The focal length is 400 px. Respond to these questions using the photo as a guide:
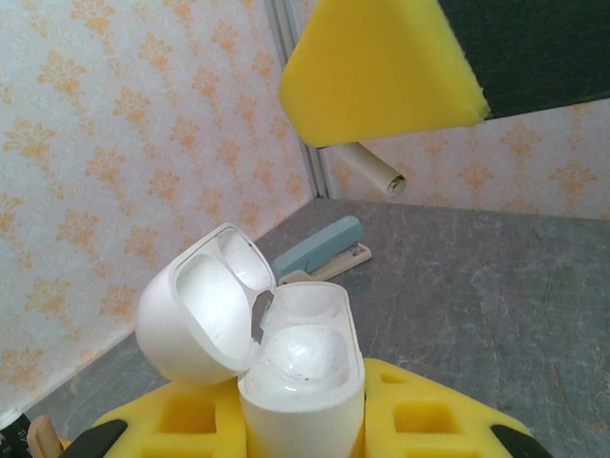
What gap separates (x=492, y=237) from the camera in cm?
56.5

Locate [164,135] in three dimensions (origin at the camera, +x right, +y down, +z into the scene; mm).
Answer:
(-220, -146, 618)

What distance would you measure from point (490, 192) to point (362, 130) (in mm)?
687

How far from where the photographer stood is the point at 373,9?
6.1 centimetres

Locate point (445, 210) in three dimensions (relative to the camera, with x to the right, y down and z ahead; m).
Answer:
(0.238, -0.031, 0.670)

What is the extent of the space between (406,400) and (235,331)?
0.103ft

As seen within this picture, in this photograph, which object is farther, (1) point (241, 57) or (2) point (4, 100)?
(1) point (241, 57)

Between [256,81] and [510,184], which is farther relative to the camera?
[256,81]

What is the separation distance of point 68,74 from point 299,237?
42.0 centimetres

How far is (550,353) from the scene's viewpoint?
14.56 inches

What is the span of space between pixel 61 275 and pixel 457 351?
50.1 cm

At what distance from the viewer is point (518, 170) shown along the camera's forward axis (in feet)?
2.094

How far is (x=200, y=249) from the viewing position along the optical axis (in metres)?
0.080

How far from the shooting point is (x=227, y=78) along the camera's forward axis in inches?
27.50

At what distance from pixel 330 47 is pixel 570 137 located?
0.640 meters

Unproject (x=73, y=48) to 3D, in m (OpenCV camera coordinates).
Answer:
(-0.301, -0.235, 0.509)

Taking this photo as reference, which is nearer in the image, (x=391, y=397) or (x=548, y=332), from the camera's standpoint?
(x=391, y=397)

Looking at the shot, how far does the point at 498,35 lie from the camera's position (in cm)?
5.6

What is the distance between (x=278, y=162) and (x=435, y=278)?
428 millimetres

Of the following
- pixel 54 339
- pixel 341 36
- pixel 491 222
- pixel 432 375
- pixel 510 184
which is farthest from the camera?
pixel 510 184

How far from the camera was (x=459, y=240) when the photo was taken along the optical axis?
580 mm

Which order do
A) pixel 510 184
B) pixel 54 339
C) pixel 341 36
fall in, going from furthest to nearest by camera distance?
pixel 510 184, pixel 54 339, pixel 341 36

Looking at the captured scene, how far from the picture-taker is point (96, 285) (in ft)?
1.834
